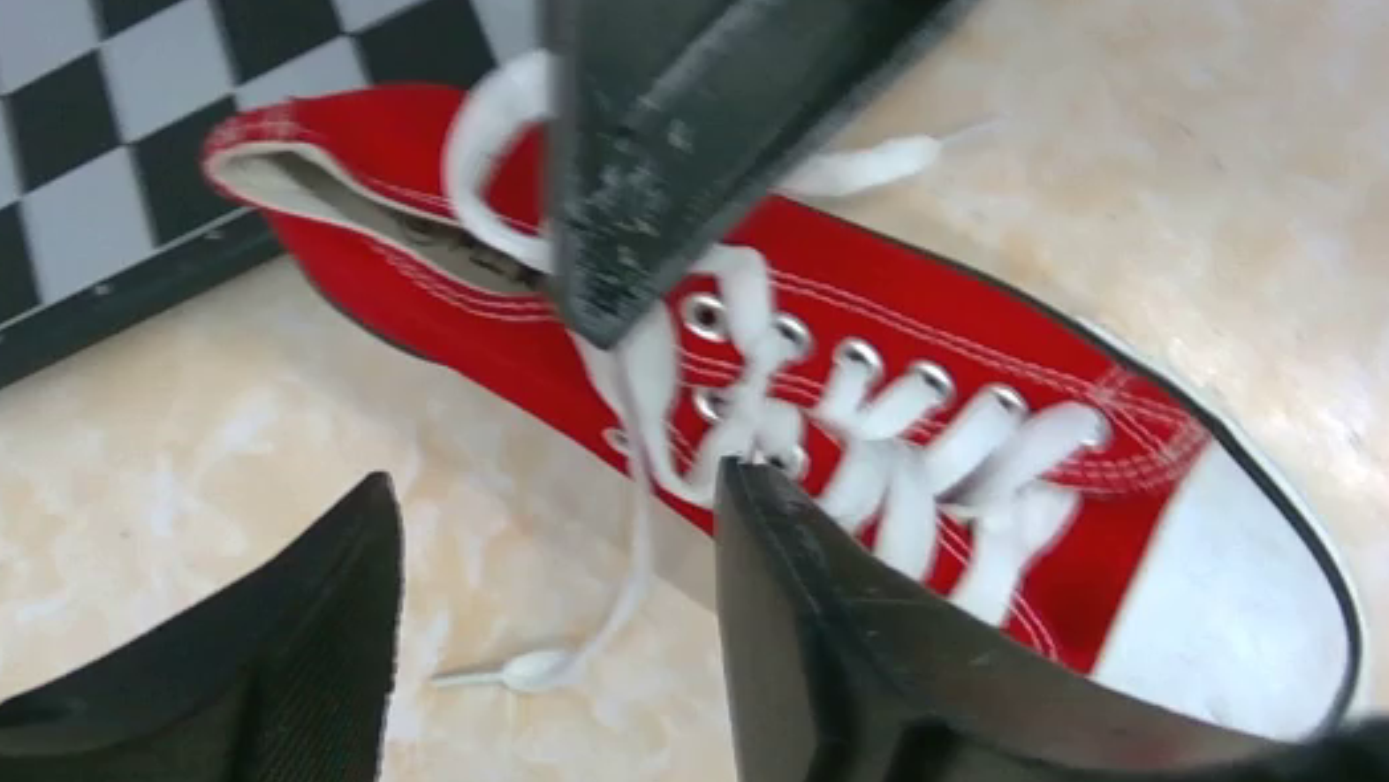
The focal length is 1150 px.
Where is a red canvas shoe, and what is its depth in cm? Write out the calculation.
Position in the image: (1035, 475)
Opposite edges: (255, 111), (1360, 657)
Span in pixels = sqrt((1360 - 255)^2 + (657 - 111)^2) = 1233 px
Actual span: about 23.7 cm
Distance = focal length * actual span / span in pixels = 1150 * 23.7 / 1233 = 22.1 cm
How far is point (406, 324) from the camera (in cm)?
24.1
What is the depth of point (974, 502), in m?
0.22
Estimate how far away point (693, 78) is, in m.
0.17
